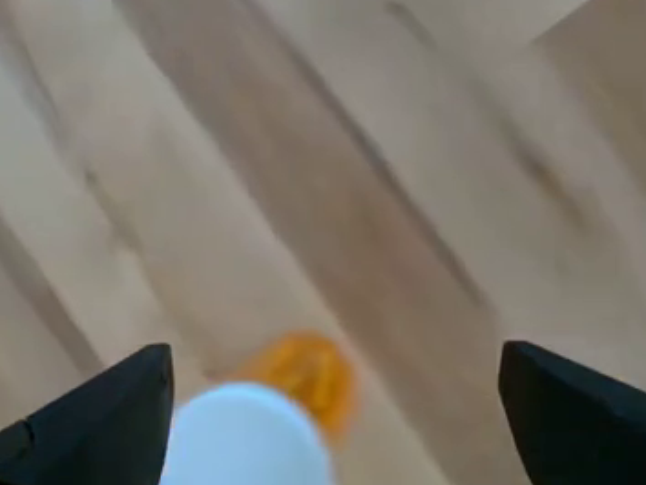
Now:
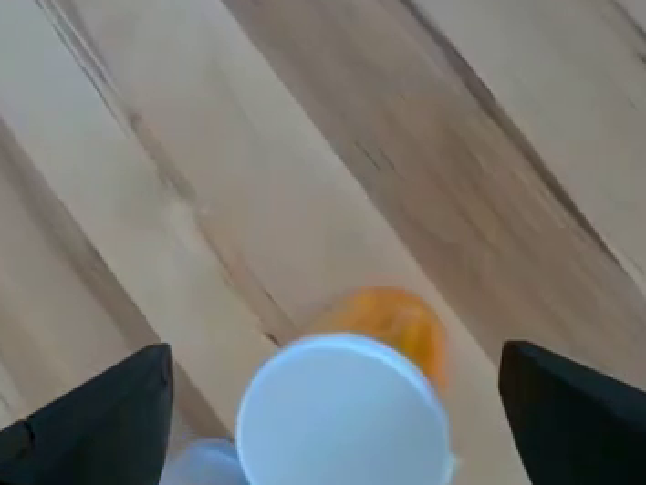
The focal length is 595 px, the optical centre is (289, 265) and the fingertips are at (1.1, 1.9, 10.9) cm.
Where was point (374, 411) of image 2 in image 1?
[270, 451]
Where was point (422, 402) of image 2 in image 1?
[307, 444]
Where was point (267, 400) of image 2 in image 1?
[192, 436]
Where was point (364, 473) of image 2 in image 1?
out of view
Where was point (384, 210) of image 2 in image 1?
[301, 265]
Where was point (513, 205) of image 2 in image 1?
[409, 263]
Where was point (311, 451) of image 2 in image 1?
[220, 480]
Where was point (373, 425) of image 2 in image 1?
[269, 461]
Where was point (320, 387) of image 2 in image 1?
[227, 428]
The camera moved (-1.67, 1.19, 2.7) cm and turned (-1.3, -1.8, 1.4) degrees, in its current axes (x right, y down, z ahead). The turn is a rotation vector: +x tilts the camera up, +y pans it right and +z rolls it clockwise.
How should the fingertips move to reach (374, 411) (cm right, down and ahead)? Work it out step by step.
In image 1: (270, 451)
Lens distortion: small
With the camera's turn undone = (270, 451) rotated by (1.3, 1.8, -1.4) degrees = (293, 436)
Disparity in x = 293 - 374 = -81 px
Pixels from centre = 293 - 289 = 4 px
Depth = (focal length * move right - pixels from centre * move ahead) / disparity = (595 * (-1.67) - 4 * 2.7) / (-81) = (-993.65 - 10.8) / (-81) = -1004.45 / (-81) = 12.4 cm
Right of the camera = (x - centre x) * depth / focal length = (374 - 289) * 12.4 / 595 = 1.8 cm
Down from the camera = (y - centre y) * depth / focal length = (411 - 265) * 12.4 / 595 = 3.0 cm
Offset = (right, down, depth) - fingertips = (1.8, 3.0, 12.4) - (1.1, 1.9, 10.9) = (0.7, 1.1, 1.5) cm
Would closing now pinch that exact spot? maybe
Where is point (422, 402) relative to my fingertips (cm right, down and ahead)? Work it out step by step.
In image 1: (307, 444)
Lens distortion: small
With the camera's turn undone = (307, 444) rotated by (1.3, 1.8, -1.4) degrees = (330, 429)
Disparity in x = 330 - 422 = -92 px
Pixels from centre = 330 - 289 = 41 px
Depth = (focal length * move right - pixels from centre * move ahead) / disparity = (595 * (-1.67) - 41 * 2.7) / (-92) = (-993.65 - 110.7) / (-92) = -1104.35 / (-92) = 12.0 cm
Right of the camera = (x - centre x) * depth / focal length = (422 - 289) * 12.0 / 595 = 2.7 cm
Down from the camera = (y - centre y) * depth / focal length = (402 - 265) * 12.0 / 595 = 2.8 cm
Offset = (right, down, depth) - fingertips = (2.7, 2.8, 12.0) - (1.1, 1.9, 10.9) = (1.6, 0.9, 1.1) cm
Would closing now pinch that exact spot? maybe
